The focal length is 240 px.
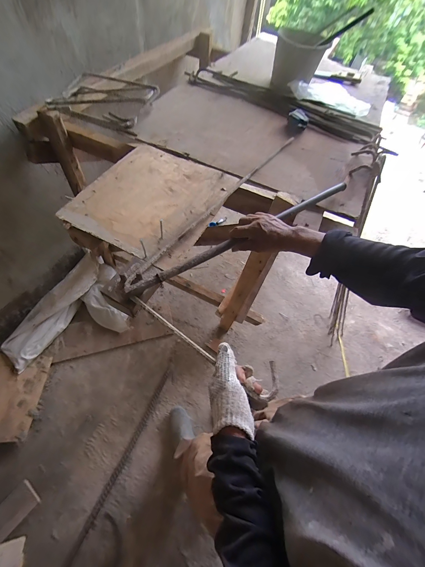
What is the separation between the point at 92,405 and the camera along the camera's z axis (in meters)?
1.179

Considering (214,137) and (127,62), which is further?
(127,62)

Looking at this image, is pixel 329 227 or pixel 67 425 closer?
pixel 329 227

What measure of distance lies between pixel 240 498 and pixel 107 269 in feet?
4.435

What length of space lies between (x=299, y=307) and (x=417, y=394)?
4.698ft

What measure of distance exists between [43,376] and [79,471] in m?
0.480

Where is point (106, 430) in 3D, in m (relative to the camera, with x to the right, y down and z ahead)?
(-0.510, 0.705, 1.130)

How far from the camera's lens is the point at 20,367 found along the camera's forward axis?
1.148 metres

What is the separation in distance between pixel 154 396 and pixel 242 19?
2.824 metres

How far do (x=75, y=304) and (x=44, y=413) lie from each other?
0.551 meters

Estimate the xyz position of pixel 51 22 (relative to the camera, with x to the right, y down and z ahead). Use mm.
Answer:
(-541, -875, 789)

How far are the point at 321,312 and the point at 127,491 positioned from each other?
4.635 feet

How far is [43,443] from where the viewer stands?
1079 mm

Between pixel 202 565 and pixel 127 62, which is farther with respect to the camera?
pixel 127 62

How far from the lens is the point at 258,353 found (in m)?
1.380

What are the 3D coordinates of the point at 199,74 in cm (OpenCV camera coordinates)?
(-5.4, -84.6, 95.1)

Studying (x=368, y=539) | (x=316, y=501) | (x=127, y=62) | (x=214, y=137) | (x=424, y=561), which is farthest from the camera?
(x=127, y=62)

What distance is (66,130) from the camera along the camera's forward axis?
0.840 meters

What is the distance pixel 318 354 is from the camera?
1.408m

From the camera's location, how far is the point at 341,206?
25.73 inches

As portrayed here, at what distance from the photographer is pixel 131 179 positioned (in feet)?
2.114

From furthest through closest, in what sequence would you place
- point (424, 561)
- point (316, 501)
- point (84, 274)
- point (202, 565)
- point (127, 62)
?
point (84, 274), point (127, 62), point (202, 565), point (316, 501), point (424, 561)

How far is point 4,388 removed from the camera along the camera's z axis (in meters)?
1.100
